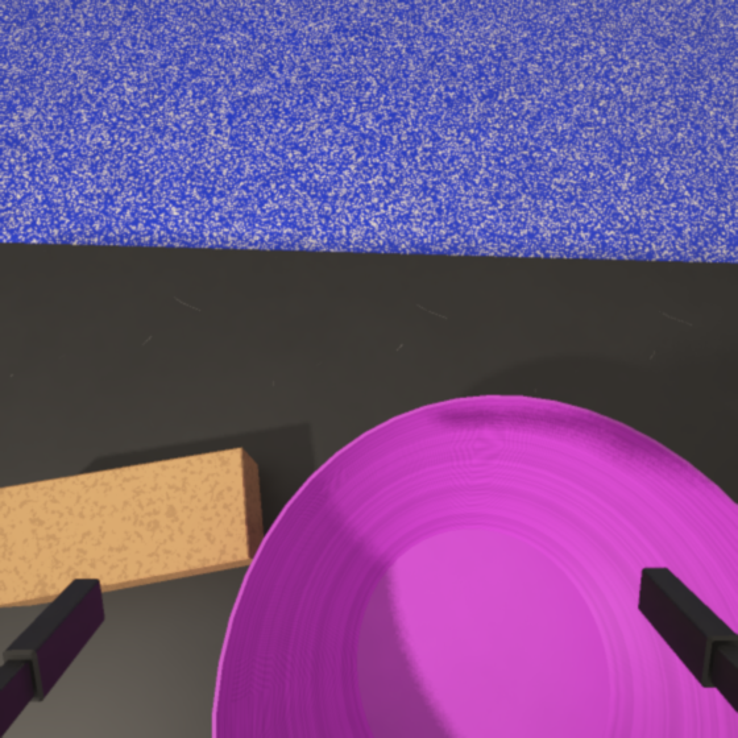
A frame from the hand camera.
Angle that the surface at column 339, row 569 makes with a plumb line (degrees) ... 37°
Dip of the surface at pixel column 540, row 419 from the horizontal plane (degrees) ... 73°
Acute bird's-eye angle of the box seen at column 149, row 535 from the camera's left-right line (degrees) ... 10°
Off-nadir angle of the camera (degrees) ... 24°
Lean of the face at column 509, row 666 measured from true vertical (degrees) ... 90°
